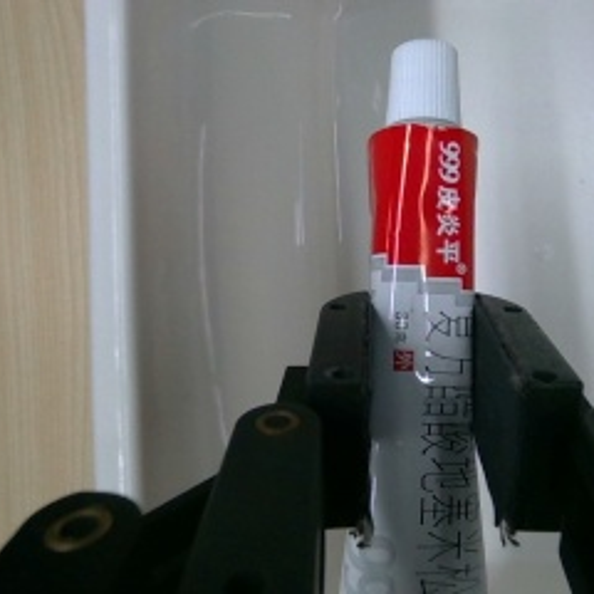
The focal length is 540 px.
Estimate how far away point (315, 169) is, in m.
0.213
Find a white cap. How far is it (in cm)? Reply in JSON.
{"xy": [421, 85], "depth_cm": 10.9}
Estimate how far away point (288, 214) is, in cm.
21.3
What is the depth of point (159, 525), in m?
0.063
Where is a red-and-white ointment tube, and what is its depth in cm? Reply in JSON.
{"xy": [419, 553], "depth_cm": 9.0}
